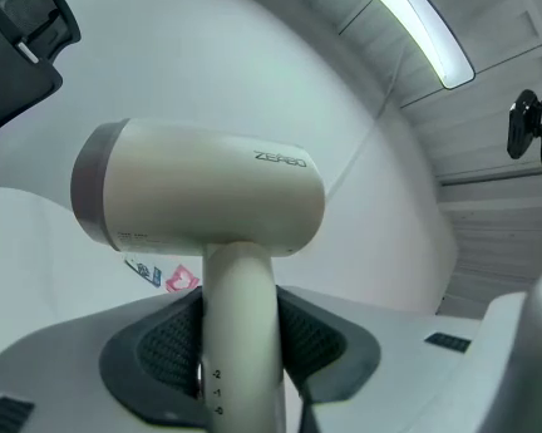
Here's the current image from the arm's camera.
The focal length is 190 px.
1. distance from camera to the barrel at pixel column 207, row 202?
0.087m
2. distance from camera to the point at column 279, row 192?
0.098m
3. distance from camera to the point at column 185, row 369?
0.077m
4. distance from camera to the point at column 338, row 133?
0.958m
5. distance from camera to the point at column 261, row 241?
0.103m
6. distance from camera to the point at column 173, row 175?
0.079m
